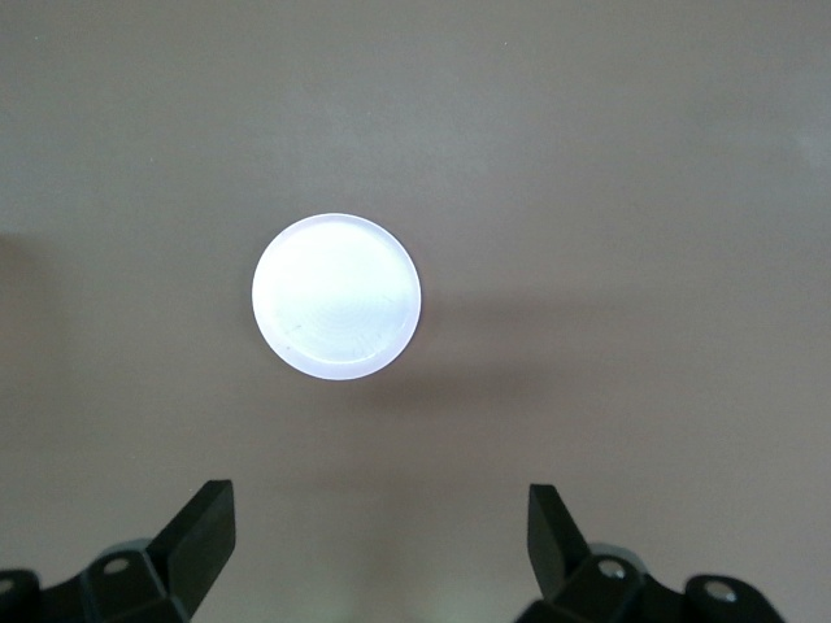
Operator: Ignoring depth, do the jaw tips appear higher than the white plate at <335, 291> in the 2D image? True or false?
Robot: False
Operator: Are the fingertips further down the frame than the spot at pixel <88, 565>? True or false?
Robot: False
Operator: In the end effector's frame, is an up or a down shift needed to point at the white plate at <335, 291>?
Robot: Up
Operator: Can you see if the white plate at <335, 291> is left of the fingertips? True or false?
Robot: True
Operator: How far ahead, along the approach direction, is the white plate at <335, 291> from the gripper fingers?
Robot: 401mm
